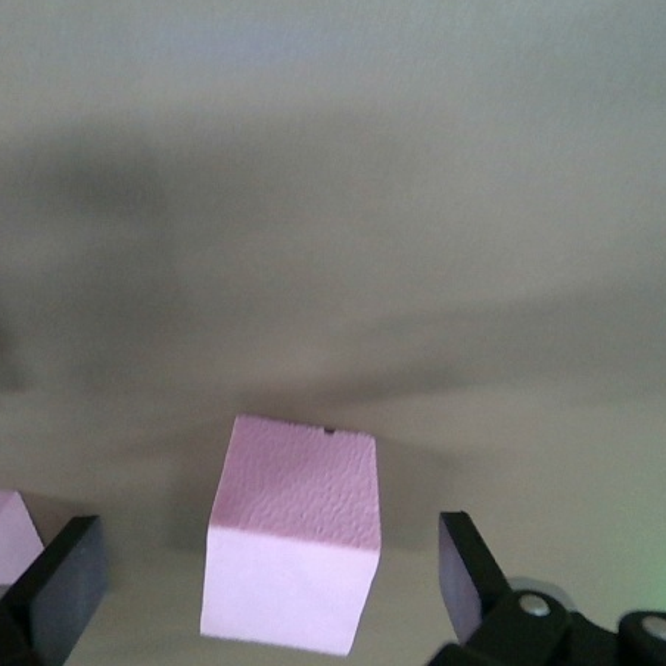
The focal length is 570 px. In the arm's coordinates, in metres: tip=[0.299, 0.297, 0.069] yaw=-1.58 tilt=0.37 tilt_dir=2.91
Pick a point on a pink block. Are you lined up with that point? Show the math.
Pink block: pixel (295, 526)
Where the gripper would land: (297, 376)
Error right in the image: about 0.003 m
Error up in the image: about -0.027 m
Image right, in the arm's axes = (cos(yaw), sin(yaw)) = (cos(-1.58), sin(-1.58)) = (-0.009, -1.000)
Image up, in the arm's axes = (-sin(yaw), cos(yaw)) = (1.000, -0.009)
Move = error right * image right + error up * image up = 0.003 * (-0.009, -1.000) + (-0.027) * (1.000, -0.009) = (-0.027, -0.003) m
Goal = tip + move = (0.299, 0.297) + (-0.027, -0.003) = (0.272, 0.294) m
Length of the move = sqrt((-0.027)^2 + (-0.003)^2) = 0.027 m
Lined up (within 0.02 m)? 0.027 >= 0.02, so no
